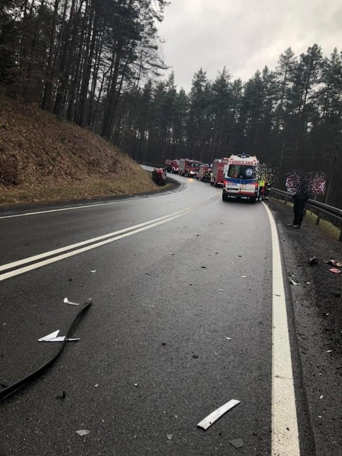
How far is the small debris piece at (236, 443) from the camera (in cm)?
208.6
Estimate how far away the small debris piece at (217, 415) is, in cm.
231.6
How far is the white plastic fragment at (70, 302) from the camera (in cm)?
396.7
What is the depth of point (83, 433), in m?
2.074
